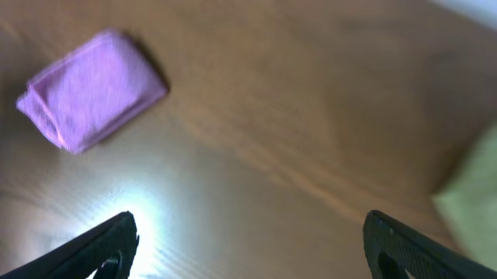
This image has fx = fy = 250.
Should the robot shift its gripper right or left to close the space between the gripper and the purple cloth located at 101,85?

left

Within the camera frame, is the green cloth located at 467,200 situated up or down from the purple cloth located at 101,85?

down

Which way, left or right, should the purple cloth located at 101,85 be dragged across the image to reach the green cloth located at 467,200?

right

